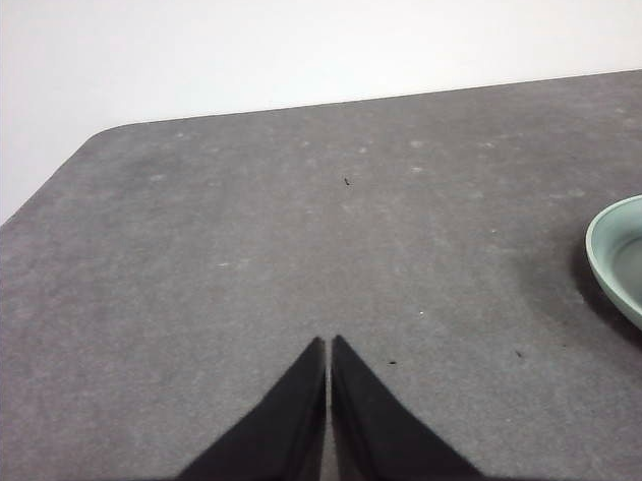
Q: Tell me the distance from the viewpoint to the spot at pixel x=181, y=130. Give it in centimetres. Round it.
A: 66 centimetres.
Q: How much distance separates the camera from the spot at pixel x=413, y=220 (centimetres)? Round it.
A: 40 centimetres.
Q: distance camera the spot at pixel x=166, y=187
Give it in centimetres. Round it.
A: 50 centimetres.
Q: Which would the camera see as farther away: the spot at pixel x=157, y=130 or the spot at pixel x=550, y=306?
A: The spot at pixel x=157, y=130.
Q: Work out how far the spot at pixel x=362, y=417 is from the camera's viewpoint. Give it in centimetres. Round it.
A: 8 centimetres.
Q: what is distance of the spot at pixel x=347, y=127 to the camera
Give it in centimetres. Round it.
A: 61 centimetres.
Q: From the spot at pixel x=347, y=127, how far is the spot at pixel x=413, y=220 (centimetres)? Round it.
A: 25 centimetres.
